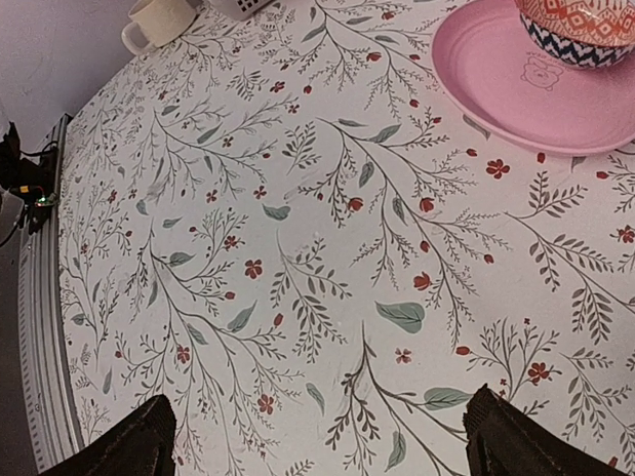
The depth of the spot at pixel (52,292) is 38 cm.
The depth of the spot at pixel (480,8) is 26 cm.
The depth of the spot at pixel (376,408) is 20 cm.
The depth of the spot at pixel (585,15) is 21 cm.
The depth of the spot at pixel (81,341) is 32 cm.
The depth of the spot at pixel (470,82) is 26 cm.
